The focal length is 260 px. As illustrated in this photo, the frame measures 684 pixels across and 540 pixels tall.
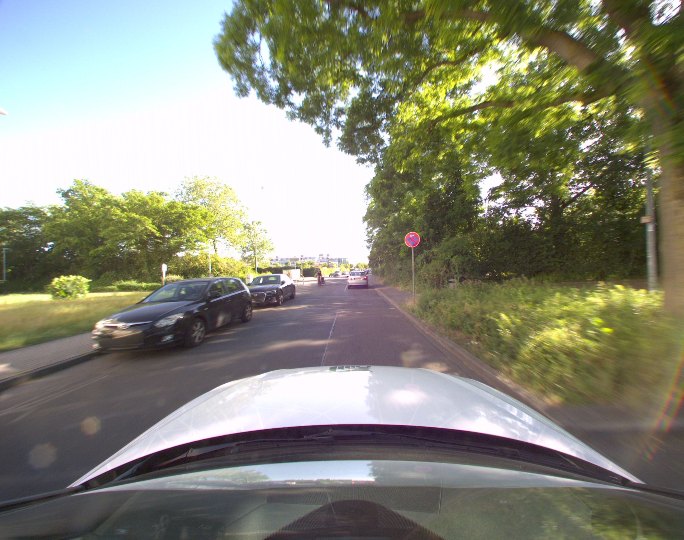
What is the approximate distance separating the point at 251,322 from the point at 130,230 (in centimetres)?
2603

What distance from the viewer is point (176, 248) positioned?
94.2 ft

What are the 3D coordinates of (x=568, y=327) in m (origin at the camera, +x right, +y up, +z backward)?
(3.59, -0.94, -4.14)

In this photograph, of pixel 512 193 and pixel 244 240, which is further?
pixel 244 240

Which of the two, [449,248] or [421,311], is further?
[449,248]

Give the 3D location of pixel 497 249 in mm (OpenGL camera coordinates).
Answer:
(9001, 1096, -15291)

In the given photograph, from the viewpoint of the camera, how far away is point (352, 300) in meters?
12.8

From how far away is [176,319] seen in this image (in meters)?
5.14

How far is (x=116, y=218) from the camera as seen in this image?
988 inches

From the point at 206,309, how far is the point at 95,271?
3594cm

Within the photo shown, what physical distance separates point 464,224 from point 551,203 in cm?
547

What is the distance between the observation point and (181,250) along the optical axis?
29350 mm

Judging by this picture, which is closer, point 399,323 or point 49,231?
point 399,323

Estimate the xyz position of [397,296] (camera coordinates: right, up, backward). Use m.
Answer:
(2.74, -1.48, -13.87)

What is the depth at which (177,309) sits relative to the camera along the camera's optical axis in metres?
5.25

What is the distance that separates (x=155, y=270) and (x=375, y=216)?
25.3 m

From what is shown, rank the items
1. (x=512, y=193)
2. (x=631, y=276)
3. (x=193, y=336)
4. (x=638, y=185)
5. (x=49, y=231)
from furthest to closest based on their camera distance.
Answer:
(x=49, y=231), (x=638, y=185), (x=631, y=276), (x=512, y=193), (x=193, y=336)

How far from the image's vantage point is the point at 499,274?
52.0ft

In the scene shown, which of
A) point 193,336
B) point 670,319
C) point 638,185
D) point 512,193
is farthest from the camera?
point 638,185

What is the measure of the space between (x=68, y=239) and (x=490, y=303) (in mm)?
39067

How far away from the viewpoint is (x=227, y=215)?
3326cm

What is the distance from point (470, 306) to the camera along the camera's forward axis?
5605mm

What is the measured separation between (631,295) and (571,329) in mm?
2848
